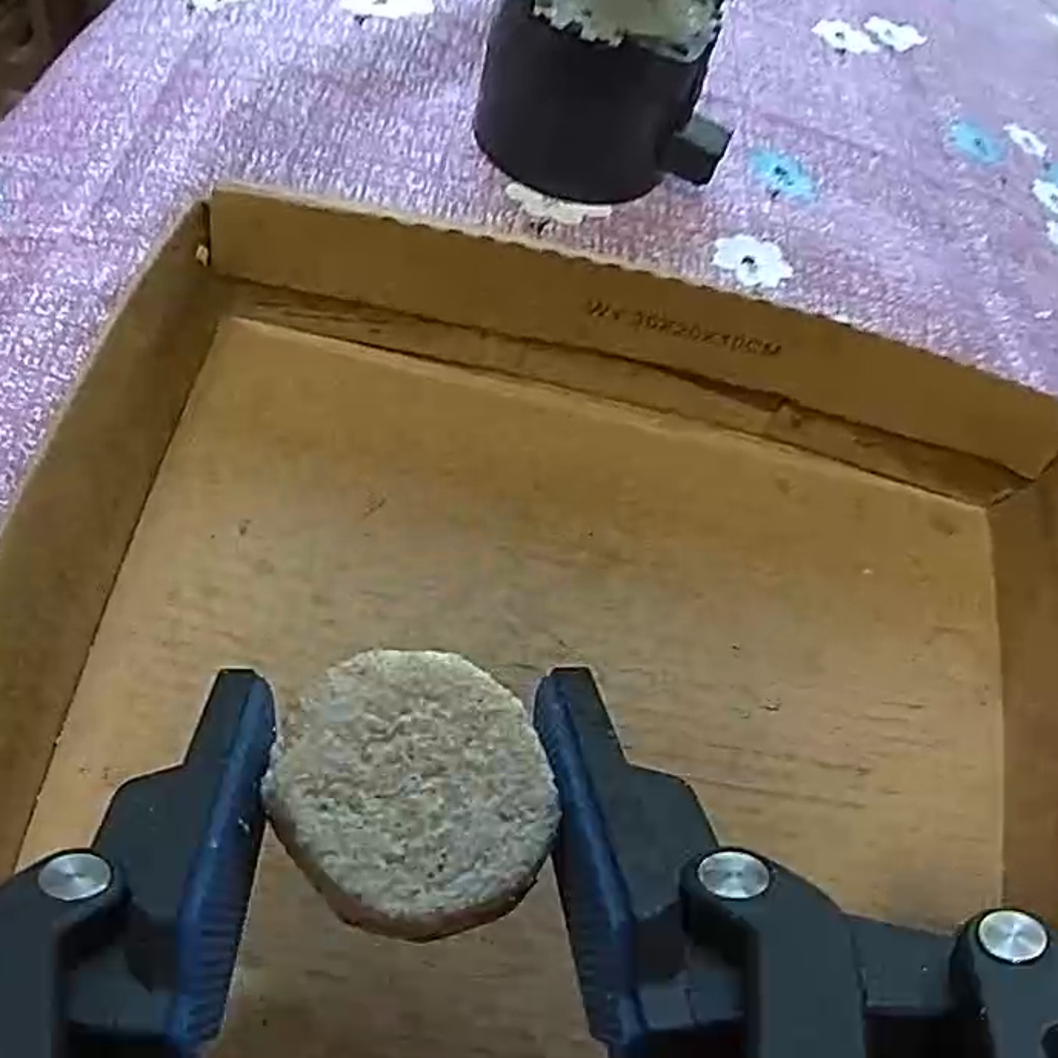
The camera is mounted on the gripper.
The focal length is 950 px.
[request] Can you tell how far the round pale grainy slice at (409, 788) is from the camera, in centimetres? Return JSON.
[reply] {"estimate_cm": 9.5}
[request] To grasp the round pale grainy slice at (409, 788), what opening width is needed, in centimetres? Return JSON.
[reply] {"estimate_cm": 2.9}
